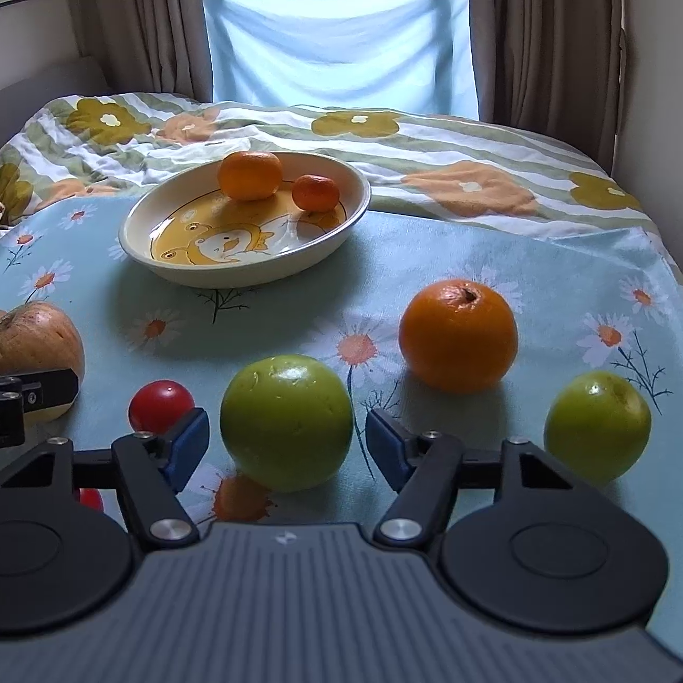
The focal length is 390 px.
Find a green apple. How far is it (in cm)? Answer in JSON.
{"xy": [286, 411], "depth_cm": 12.2}
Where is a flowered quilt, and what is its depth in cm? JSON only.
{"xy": [464, 172], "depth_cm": 75.1}
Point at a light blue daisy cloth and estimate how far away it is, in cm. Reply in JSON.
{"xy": [592, 300], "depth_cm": 21.7}
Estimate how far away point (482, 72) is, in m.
1.05
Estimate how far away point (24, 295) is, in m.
0.31
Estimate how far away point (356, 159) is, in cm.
85.3
